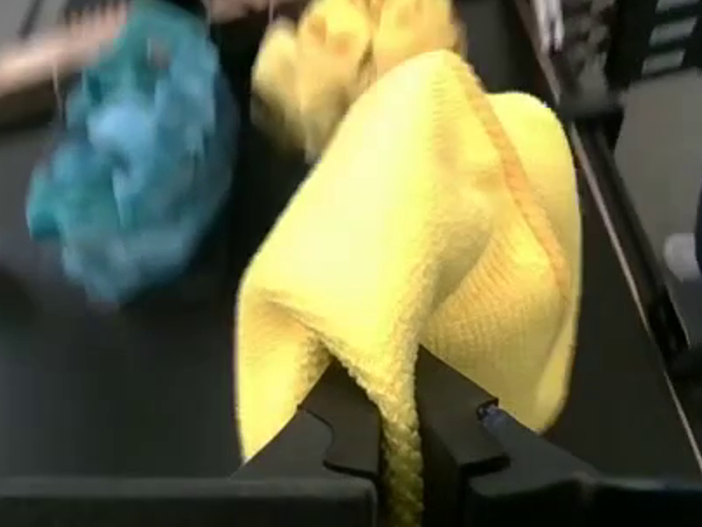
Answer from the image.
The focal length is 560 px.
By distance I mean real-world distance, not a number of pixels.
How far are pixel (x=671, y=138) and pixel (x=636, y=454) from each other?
They're about 1256 mm apart.
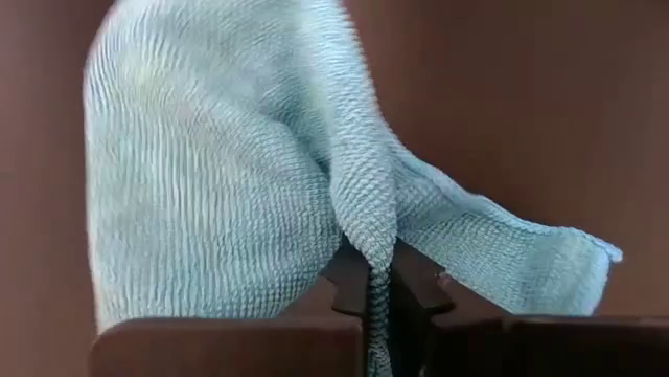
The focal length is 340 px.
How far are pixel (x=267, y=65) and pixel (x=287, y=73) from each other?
They're about 7 mm apart.
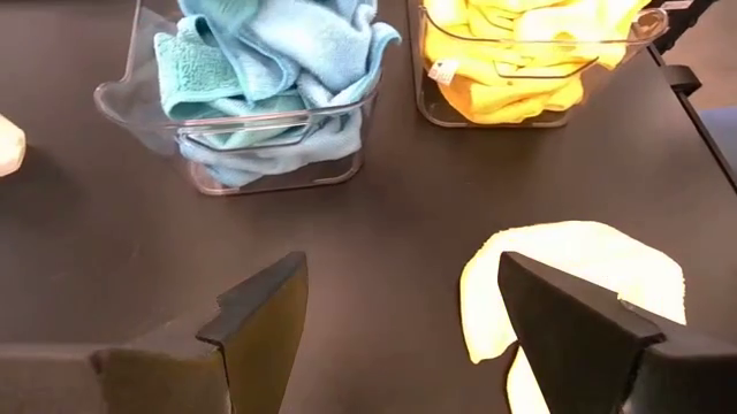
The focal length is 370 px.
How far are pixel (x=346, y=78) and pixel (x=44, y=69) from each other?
They're about 328 mm apart.
